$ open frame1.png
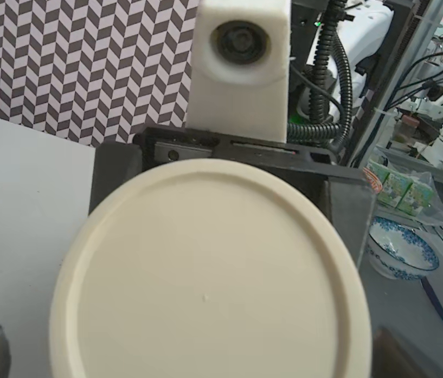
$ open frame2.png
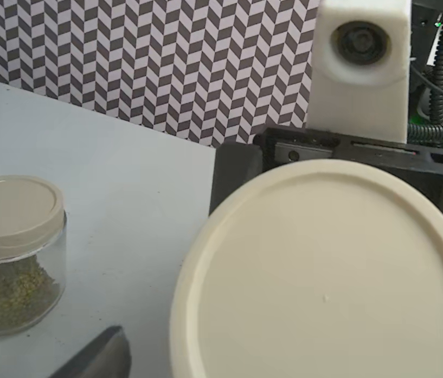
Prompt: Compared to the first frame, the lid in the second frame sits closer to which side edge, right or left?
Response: right

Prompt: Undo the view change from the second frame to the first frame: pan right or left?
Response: left

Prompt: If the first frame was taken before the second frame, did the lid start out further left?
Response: yes

